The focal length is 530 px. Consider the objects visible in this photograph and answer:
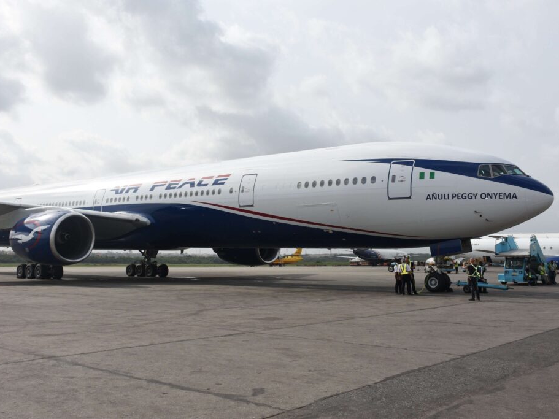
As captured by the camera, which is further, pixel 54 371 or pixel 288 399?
pixel 54 371

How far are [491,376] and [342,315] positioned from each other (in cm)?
451

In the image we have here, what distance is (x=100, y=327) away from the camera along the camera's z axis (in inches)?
302

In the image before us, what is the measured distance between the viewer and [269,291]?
15083 millimetres

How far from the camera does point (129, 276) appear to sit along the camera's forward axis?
2369 cm

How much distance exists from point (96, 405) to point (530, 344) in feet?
17.0

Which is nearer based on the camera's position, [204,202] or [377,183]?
[377,183]

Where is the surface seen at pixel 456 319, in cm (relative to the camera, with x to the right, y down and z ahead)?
(295, 184, 893)

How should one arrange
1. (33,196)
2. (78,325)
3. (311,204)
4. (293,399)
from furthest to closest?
(33,196) → (311,204) → (78,325) → (293,399)

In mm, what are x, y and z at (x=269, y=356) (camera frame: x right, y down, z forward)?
(-113, 1581, 5721)

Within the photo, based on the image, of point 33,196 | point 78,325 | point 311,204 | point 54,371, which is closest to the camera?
point 54,371

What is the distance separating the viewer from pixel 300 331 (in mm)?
7449

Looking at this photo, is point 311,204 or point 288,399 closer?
point 288,399

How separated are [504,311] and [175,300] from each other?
6.81m

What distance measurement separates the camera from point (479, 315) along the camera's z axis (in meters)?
9.53

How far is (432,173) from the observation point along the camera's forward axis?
13610 mm

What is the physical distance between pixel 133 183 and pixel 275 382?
1719 cm

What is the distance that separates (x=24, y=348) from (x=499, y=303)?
9.84 m

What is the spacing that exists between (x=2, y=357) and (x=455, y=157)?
37.6ft

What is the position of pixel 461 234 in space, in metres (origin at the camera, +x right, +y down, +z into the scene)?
(4.57, 0.62, 13.46)

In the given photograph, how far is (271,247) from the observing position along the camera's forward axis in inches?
675

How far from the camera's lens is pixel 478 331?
7.57 metres

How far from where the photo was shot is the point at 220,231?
17.5 m
